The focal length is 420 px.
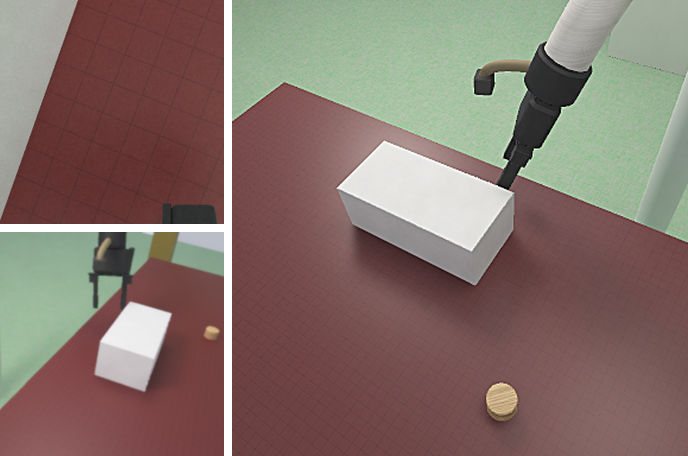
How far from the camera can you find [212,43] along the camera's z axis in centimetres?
16.7

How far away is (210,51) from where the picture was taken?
167mm

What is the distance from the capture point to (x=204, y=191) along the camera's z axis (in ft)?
0.554

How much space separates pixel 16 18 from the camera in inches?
5.52

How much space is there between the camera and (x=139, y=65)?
0.175 metres
